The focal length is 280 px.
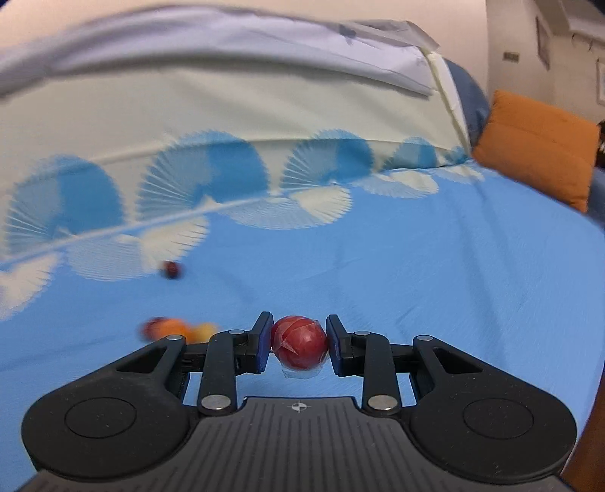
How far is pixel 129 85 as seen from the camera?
0.391m

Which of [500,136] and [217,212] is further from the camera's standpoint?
[500,136]

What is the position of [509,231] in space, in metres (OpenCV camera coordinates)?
(0.437, -0.047, 0.475)

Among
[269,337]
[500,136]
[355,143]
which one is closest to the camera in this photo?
[269,337]

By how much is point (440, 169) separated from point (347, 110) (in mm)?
393

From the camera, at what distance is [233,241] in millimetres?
443

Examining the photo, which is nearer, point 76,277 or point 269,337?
point 269,337

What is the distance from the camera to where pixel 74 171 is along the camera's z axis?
384mm

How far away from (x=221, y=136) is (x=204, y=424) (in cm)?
55.7

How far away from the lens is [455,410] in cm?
4.9

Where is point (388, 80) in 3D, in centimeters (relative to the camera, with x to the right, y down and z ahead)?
(24.5, -48.3, 65.6)

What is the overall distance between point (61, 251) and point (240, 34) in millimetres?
560

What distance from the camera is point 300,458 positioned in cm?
4.1

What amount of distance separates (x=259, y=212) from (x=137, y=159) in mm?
263

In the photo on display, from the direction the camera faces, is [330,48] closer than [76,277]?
No

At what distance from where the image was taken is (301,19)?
51.0cm

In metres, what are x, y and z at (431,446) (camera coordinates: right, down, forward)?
(0.025, 0.037, 0.041)

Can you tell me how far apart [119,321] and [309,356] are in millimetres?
280

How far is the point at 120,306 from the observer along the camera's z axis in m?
0.309

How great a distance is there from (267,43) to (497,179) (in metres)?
0.834

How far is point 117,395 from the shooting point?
0.168 ft

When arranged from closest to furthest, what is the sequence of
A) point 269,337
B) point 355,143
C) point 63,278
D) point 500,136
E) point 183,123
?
point 269,337
point 63,278
point 183,123
point 355,143
point 500,136

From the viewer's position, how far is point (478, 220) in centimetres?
51.3
